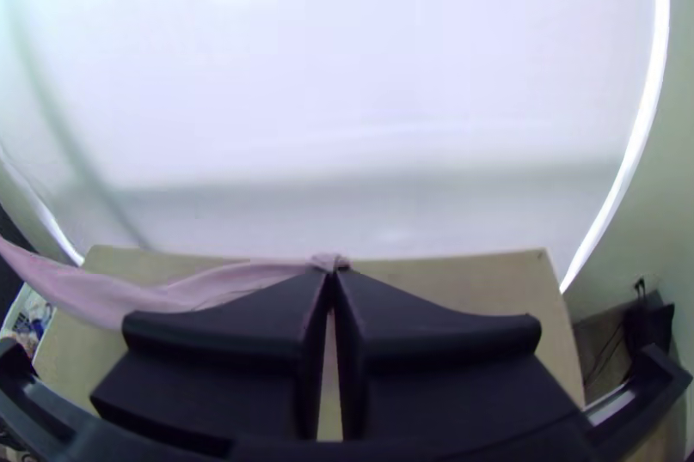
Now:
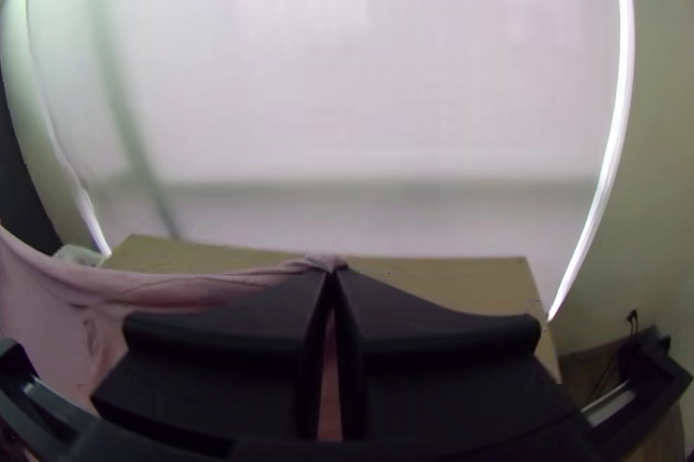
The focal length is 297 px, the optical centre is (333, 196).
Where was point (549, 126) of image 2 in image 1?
[576, 100]
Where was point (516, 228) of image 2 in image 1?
[529, 216]
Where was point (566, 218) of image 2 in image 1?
[584, 202]
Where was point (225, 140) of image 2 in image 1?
[168, 138]
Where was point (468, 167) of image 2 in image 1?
[477, 150]
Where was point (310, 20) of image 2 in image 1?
out of view
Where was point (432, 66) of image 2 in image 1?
[431, 20]
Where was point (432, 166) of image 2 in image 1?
[433, 151]
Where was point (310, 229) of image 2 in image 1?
[285, 231]
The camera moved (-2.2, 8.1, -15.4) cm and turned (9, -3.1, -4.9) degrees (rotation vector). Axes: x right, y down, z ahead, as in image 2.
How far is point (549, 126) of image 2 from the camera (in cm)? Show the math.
In image 1: (576, 100)
Lens distortion: too large to triangulate
Depth by eye ~ 51.7 cm
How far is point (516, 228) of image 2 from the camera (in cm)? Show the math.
In image 1: (529, 216)
Lens distortion: too large to triangulate
Depth by eye ~ 67.0 cm
